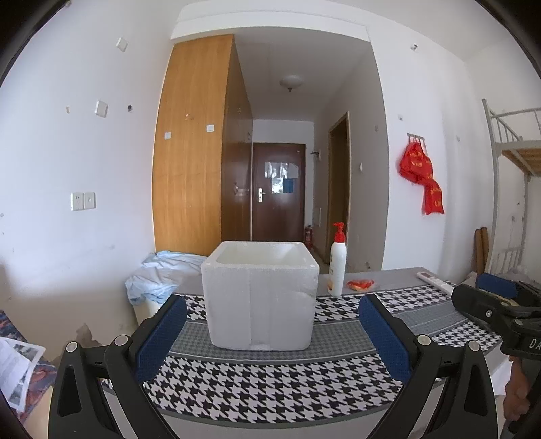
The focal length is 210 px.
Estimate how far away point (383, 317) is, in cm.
8.2
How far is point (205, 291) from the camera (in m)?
0.304
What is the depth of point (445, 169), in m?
1.348
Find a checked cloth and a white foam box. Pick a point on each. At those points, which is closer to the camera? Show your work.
Checked cloth: pixel (271, 388), depth: about 24.2 cm
White foam box: pixel (260, 301), depth: about 30.6 cm
Depths: 24.2 < 30.6
Answer: checked cloth
